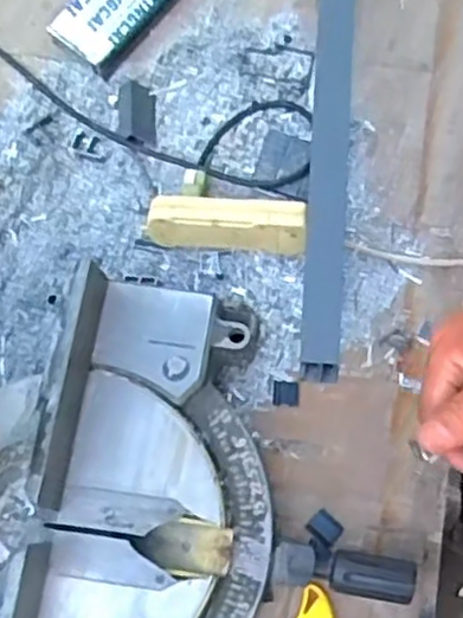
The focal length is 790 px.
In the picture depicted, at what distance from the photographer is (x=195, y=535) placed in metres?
0.72

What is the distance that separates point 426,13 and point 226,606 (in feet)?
2.27

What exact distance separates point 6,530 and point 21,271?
281 millimetres

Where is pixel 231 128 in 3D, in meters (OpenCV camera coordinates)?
(0.001, -0.199, 0.903)

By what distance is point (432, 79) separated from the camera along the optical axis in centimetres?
90.9

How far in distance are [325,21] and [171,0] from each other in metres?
0.18

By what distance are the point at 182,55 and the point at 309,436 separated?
0.46 meters

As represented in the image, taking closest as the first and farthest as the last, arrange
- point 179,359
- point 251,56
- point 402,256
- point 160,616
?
point 160,616
point 179,359
point 402,256
point 251,56

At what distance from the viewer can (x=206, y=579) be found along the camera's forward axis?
2.258 feet

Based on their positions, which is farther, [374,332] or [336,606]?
[374,332]

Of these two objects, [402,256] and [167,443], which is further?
[402,256]

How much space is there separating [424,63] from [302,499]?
51.0 centimetres

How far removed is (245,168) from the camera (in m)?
0.89

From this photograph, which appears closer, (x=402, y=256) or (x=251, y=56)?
(x=402, y=256)

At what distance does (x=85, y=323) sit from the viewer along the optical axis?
756mm

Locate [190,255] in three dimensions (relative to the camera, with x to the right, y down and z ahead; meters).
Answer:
(-0.043, -0.056, 0.861)

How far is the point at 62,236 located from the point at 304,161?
0.902 feet

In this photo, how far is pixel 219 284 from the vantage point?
846 millimetres

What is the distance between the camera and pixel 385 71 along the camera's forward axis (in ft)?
2.98

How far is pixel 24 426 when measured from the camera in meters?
0.74

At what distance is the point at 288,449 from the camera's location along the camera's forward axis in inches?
31.04

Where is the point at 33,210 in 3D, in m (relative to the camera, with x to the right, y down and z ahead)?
(-0.212, -0.105, 0.886)

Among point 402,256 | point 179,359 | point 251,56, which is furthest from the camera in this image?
point 251,56
